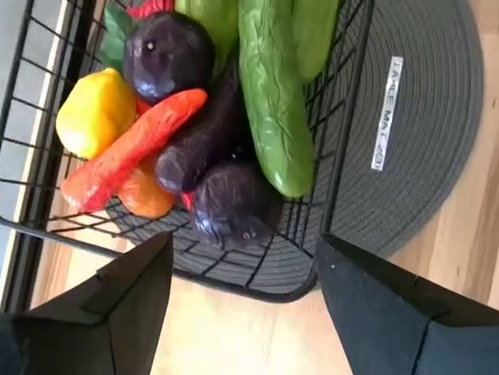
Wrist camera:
- Estimate the vertical offset, in the gripper's own frame, from the end-effector axis to the yellow pepper at (97, 113). I need it in inches.
- 1.0 in up.
- What's the left-right and up-down distance between where the gripper is pointing and the cucumber at (267, 52), in inches?
- 0.7 in to the right / 2.5 in up.
- tool tip to the dark eggplant at (168, 48), in tool frame
I need it in inches.
- 1.7 in to the left / 2.7 in up / 5.4 in forward.
- Measured only along the gripper's pointing direction, how far away from the fingertips is the cucumber at (267, 52), in inches?
- 4.7 in.
- lateral delta fingertips to the long red-orange pepper at (97, 178)
I need it in inches.
- 4.0 in to the left.
- Would the yellow pepper at (97, 113) remain out ahead of the end effector after it moves 10 in forward?
- No.
- Along the gripper's pointing direction, how far is the fingertip plane from the long red-orange pepper at (97, 178), in inches?
- 5.5 in.
